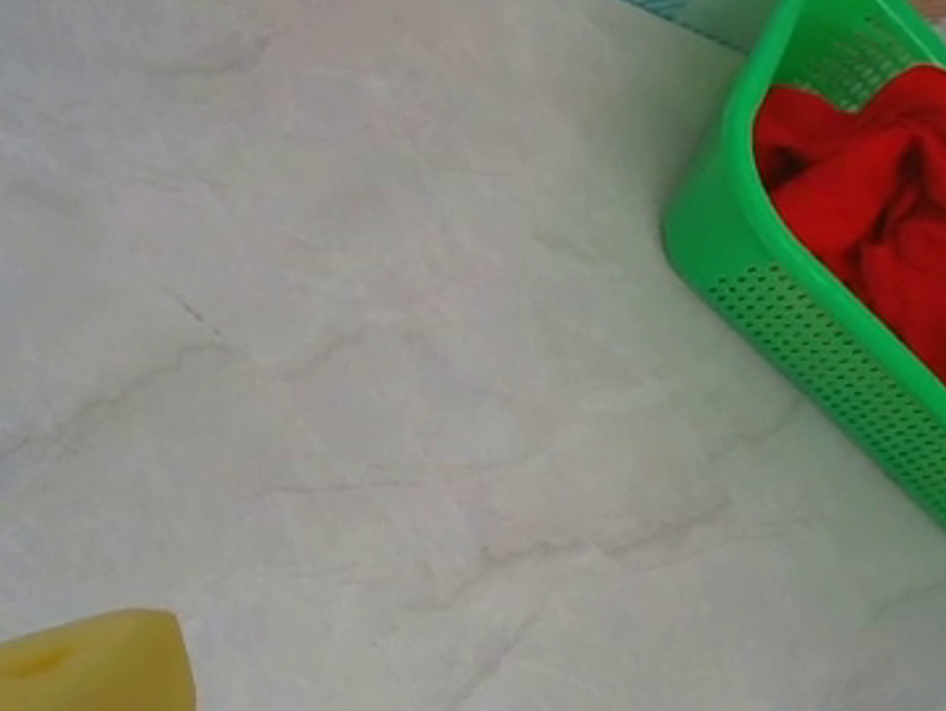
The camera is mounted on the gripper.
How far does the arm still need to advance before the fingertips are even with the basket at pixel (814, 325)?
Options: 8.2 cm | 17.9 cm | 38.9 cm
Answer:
38.9 cm
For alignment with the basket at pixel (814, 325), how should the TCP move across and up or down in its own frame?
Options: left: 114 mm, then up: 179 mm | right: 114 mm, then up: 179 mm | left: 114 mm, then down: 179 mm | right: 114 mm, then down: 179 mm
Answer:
right: 114 mm, then down: 179 mm
